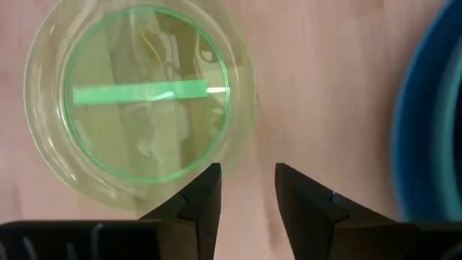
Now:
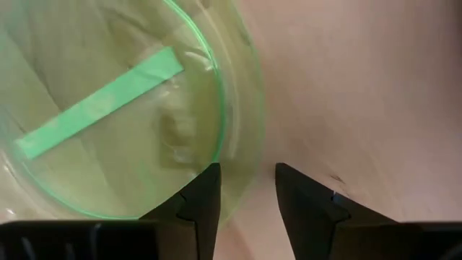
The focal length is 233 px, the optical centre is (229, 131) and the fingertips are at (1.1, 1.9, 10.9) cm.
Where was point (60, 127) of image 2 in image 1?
[110, 92]
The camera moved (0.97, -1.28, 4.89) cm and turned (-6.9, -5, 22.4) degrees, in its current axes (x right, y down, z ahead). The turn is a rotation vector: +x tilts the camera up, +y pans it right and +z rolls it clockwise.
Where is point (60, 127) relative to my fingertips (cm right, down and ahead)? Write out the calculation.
In image 1: (110, 92)
Lens distortion: small
With the camera's turn undone = (110, 92) rotated by (6.9, 5, -22.4) degrees = (122, 109)
Disparity in x = 122 - 60 = 62 px
Pixels from centre = 122 - 229 = -107 px
Depth = (focal length * move right - pixels from centre * move ahead) / disparity = (233 * 0.97 - (-107) * 4.89) / 62 = (226.01 - (-523.23)) / 62 = 749.24 / 62 = 12.1 cm
Right of the camera = (x - centre x) * depth / focal length = (60 - 229) * 12.1 / 233 = -8.8 cm
Down from the camera = (y - centre y) * depth / focal length = (127 - 131) * 12.1 / 233 = -0.2 cm
From the fingertips = (right, down, depth) - fingertips = (-8.8, -0.2, 12.1) - (1.1, 1.9, 10.9) = (-9.9, -2.1, 1.2) cm
Between the fingers? no
